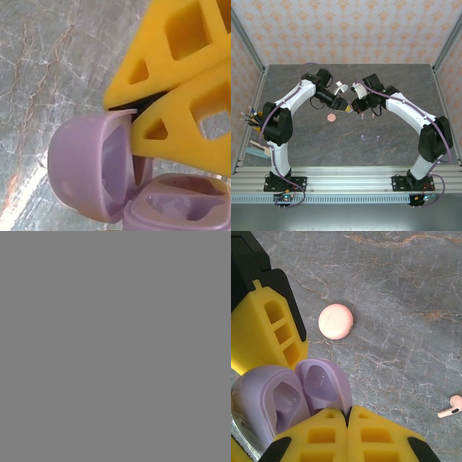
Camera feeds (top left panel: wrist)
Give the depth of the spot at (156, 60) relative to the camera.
About 8.2cm from the camera.
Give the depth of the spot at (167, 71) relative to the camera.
About 8.0cm from the camera.
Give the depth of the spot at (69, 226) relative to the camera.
About 26.9cm from the camera.
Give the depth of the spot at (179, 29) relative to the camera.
About 8.5cm from the camera.
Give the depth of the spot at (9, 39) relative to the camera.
About 24.6cm from the camera.
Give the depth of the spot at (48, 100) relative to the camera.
About 26.2cm from the camera.
